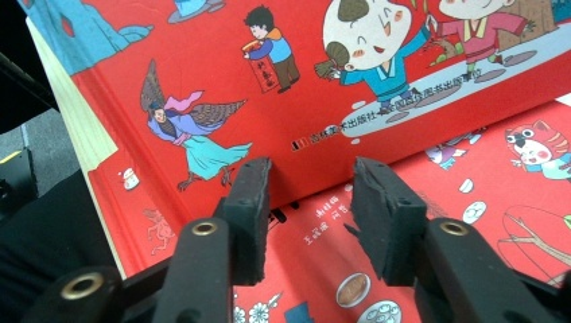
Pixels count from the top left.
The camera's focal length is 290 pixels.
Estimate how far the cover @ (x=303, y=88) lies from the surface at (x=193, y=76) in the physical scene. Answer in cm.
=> About 4.0 cm
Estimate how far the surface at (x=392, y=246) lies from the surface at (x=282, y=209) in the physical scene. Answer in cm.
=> About 6.4 cm
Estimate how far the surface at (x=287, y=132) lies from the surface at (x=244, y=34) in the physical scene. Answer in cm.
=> About 3.8 cm
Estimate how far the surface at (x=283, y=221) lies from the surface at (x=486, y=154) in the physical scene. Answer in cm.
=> About 8.3 cm
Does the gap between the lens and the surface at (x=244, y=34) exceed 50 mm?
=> Yep
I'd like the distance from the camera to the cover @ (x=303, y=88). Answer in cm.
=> About 10.7 cm
